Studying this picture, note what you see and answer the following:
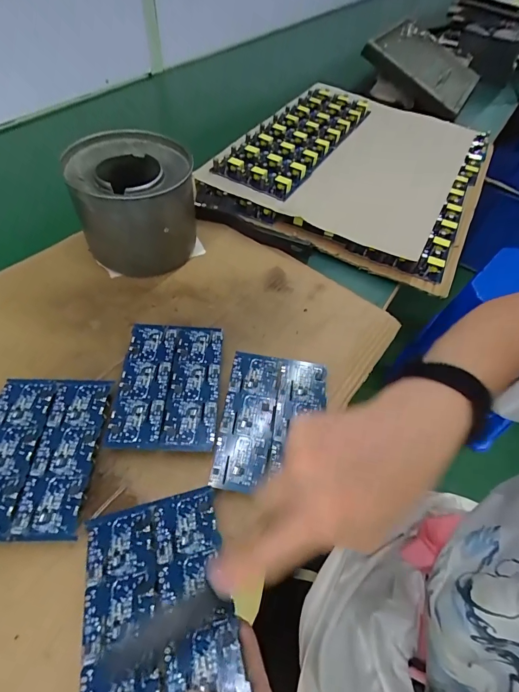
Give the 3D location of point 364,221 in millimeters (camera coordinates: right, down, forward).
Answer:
(310, -367, 1048)

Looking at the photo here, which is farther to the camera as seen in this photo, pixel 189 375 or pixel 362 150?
pixel 362 150

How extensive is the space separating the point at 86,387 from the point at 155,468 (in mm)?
102

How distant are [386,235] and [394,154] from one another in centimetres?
35.3

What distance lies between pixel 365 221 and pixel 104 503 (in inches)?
39.58

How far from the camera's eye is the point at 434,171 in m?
0.887

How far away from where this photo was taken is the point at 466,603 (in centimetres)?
25.5

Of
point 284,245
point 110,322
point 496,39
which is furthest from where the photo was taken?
point 496,39

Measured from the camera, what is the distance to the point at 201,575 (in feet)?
0.812

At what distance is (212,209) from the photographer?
0.502m

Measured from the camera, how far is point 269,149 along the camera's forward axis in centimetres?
58.5

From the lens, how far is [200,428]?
0.322 m

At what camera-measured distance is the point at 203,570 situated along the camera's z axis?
0.250m

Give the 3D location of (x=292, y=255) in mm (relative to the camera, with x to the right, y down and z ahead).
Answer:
(45, -125, 495)

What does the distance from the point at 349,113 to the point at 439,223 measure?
345 mm

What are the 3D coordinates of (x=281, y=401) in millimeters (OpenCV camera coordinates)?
(21, 53, 343)

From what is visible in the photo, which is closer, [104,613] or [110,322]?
[104,613]

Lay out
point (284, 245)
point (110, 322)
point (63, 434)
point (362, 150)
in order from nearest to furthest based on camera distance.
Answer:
point (63, 434) < point (110, 322) < point (284, 245) < point (362, 150)

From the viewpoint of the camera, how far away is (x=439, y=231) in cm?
52.7

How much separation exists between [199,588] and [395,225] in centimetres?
111.6

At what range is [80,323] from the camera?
0.396m

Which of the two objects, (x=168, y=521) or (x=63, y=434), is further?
(x=63, y=434)

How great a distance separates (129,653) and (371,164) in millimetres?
929
